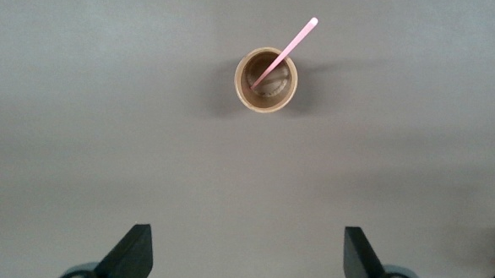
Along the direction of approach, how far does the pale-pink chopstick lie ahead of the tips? Around 16.6 centimeters
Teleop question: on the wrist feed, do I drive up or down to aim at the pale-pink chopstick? Up
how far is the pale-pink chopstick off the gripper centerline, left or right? Right 5.1 centimeters
